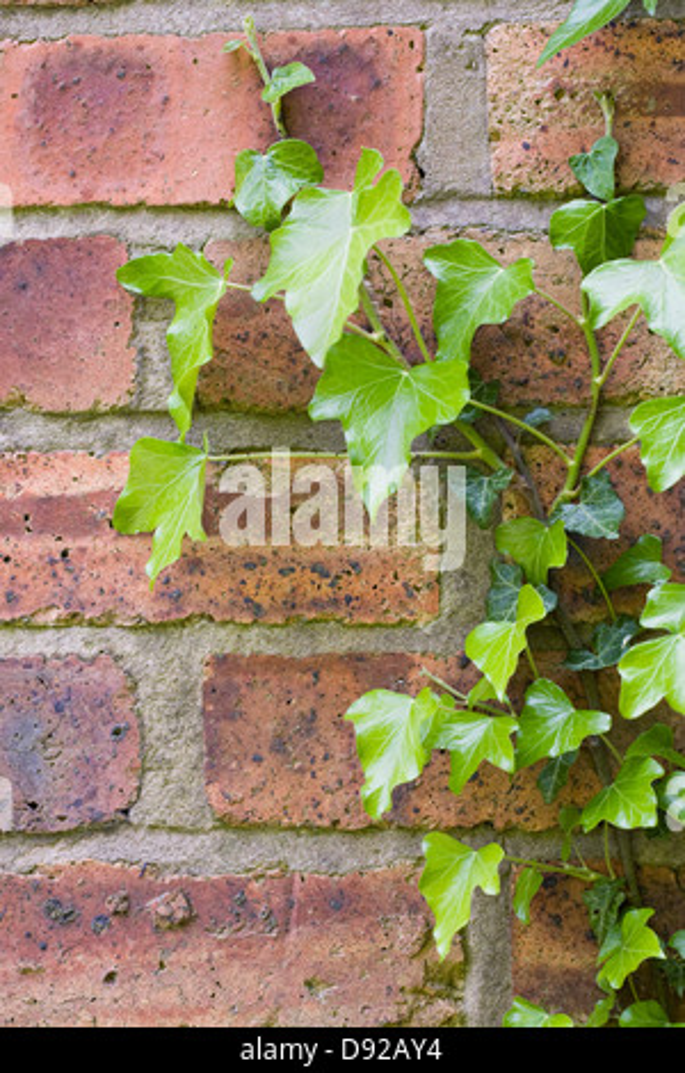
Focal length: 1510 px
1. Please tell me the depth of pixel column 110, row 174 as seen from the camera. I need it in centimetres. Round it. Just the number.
59
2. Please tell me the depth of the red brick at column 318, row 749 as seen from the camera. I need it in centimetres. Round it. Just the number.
59
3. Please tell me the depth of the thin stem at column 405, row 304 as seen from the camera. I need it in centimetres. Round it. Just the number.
54
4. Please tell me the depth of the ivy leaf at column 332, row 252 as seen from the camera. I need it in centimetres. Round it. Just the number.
49
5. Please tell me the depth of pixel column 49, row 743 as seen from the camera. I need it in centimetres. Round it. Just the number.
59
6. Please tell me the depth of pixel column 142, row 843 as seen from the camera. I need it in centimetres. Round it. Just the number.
59
